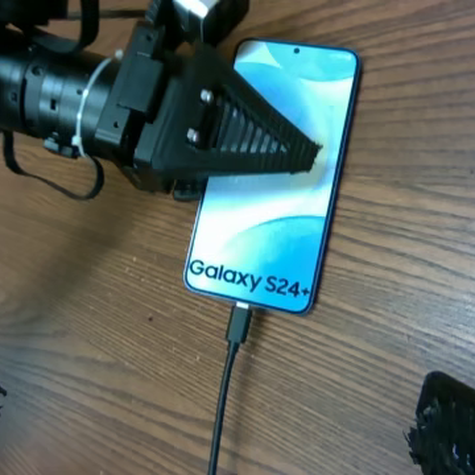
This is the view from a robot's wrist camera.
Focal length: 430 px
What is the forward (approach-axis) distance from the jaw tips to the phone near (261, 230)?
Answer:
about 16.7 centimeters
I'm aiming for the phone near (261, 230): left or right from here?
Answer:
right
